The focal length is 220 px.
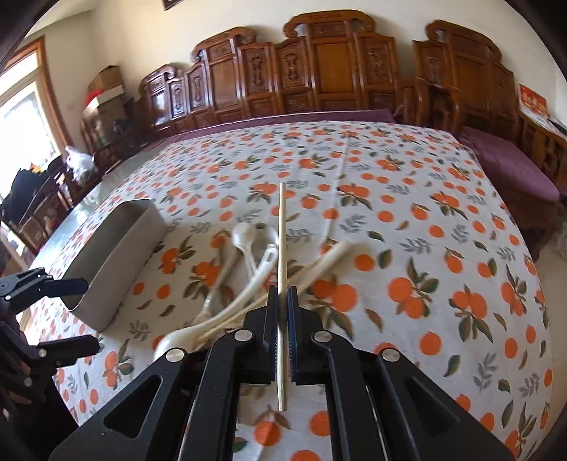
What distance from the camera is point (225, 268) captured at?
23.1 centimetres

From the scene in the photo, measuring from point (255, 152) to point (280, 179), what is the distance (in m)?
0.153

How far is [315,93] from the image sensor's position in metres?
0.996

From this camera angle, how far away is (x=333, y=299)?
0.184 m

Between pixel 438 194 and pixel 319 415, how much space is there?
0.308m

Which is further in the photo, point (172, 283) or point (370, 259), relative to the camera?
point (172, 283)

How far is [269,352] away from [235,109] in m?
1.461

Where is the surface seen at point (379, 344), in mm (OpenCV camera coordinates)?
(76, 83, 146)

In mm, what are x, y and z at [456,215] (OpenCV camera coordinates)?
(228, -31, 218)

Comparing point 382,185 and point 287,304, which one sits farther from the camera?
point 382,185

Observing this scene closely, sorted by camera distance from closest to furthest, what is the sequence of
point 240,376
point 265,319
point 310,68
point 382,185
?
1. point 240,376
2. point 265,319
3. point 382,185
4. point 310,68

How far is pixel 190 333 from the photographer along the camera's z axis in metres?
0.159

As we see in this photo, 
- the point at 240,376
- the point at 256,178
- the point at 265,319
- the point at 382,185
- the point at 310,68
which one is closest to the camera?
the point at 240,376

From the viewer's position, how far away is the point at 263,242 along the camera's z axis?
0.817 feet

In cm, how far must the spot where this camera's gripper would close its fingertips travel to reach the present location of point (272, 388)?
7.8

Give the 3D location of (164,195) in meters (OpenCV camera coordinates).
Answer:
(-0.243, -0.090, 0.399)

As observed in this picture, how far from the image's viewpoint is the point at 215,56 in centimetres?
101.2

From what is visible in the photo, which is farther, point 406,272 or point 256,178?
point 256,178

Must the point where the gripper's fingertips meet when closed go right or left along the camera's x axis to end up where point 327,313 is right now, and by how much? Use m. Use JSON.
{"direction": "right", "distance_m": 0.037}

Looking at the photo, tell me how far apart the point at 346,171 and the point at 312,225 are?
135mm

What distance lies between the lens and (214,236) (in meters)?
0.275

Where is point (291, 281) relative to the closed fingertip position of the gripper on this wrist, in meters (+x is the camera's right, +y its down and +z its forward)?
(0.007, 0.003, 0.073)

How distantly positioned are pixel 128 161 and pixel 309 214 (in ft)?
3.358

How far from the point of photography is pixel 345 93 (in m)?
0.939

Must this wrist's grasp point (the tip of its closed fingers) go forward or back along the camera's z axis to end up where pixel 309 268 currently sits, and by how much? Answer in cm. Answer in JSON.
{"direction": "forward", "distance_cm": 8.1}

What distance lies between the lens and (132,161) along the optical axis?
76.8cm

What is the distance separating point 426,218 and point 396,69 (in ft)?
3.548
